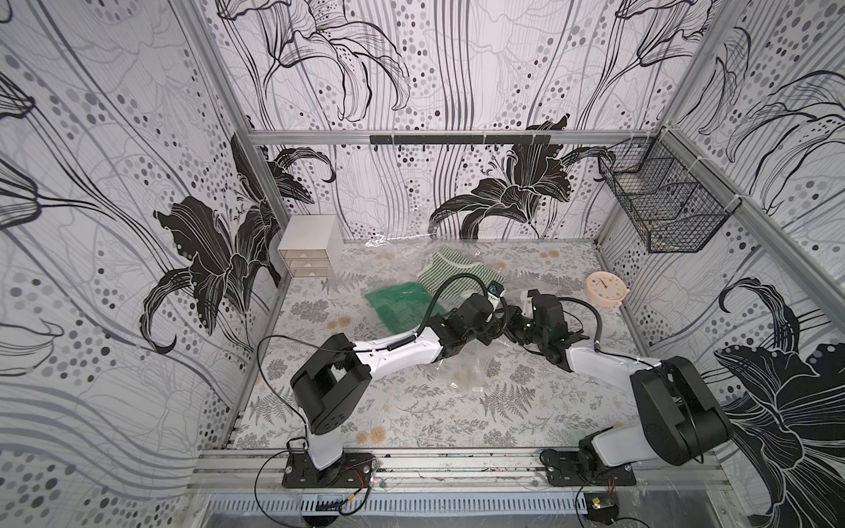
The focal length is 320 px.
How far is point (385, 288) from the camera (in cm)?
108.2
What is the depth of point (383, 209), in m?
1.164
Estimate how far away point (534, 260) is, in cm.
117.4
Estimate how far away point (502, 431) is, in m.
0.808
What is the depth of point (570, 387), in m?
0.877
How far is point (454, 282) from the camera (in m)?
0.680
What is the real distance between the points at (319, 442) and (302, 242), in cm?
65.4
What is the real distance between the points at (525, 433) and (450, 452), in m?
0.193
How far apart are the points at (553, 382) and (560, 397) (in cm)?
4.2
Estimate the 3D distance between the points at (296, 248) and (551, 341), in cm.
80.8
